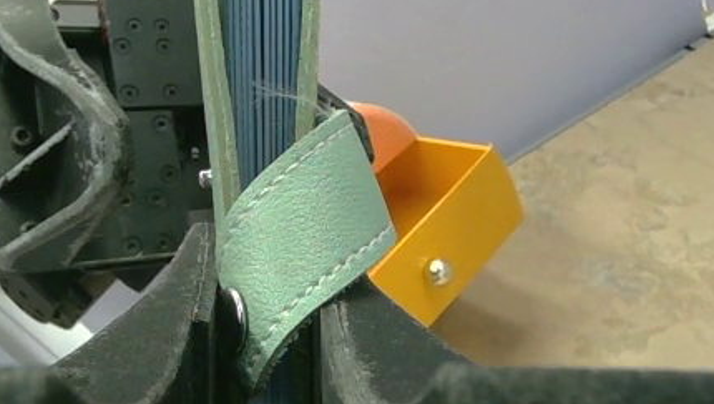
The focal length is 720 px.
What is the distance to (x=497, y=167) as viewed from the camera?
23.82 inches

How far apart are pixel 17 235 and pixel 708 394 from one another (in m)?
0.192

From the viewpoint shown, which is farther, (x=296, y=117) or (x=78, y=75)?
(x=78, y=75)

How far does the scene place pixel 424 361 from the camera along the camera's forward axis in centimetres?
8.2

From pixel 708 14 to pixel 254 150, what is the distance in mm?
998

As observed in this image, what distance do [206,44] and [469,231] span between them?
1.622 ft

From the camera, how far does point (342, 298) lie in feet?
0.336

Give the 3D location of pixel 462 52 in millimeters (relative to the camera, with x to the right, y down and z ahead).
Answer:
(122, -177, 863)

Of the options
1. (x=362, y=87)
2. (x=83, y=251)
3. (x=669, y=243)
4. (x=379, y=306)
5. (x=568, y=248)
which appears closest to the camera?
(x=379, y=306)

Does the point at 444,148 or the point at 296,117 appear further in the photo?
the point at 444,148

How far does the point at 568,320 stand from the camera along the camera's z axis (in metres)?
0.668

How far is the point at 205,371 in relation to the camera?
7.6 cm

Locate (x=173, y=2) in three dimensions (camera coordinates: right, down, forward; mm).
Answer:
(-66, -72, 250)

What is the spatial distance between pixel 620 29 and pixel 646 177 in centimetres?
25.2

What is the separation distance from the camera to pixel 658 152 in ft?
2.600

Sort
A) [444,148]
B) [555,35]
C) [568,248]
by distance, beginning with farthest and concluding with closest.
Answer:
[555,35] > [568,248] > [444,148]

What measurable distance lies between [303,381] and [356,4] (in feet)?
2.373

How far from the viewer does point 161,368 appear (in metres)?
0.075

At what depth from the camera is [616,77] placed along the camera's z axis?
0.961 m

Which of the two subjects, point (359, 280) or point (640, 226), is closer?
point (359, 280)

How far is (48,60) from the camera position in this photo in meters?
0.183

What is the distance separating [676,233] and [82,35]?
60.5 cm

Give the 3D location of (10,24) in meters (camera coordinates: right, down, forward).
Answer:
(-0.100, -0.051, 0.196)
